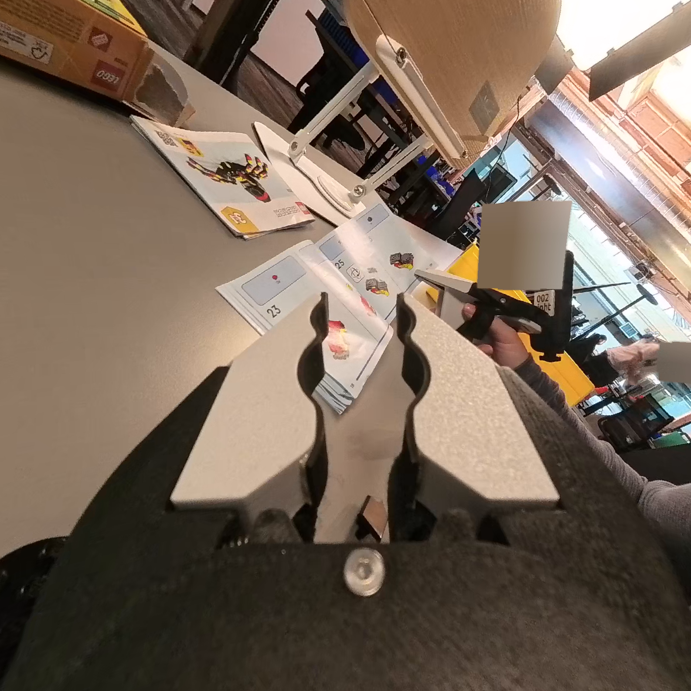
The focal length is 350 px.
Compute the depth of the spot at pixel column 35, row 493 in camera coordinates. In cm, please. ~10.3 cm.
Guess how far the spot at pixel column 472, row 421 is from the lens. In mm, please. ~78 mm.
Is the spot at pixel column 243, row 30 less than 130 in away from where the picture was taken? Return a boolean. True
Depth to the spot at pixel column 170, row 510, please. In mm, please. ~65 mm.
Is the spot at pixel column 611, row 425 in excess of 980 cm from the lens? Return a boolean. False
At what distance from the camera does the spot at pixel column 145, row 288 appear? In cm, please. ~17.0 cm.
